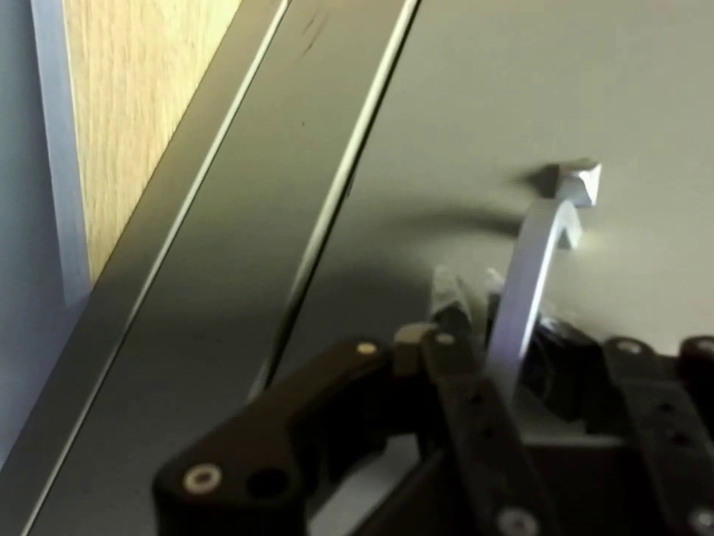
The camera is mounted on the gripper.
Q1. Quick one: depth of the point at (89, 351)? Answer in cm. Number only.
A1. 26.0

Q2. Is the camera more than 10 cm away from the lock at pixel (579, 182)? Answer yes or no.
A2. Yes

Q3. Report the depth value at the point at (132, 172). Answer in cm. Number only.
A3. 29.3

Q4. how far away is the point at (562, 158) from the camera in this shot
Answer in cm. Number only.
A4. 19.4

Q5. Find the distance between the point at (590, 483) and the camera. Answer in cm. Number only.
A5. 8.5

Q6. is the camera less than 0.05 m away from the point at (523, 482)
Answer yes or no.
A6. No

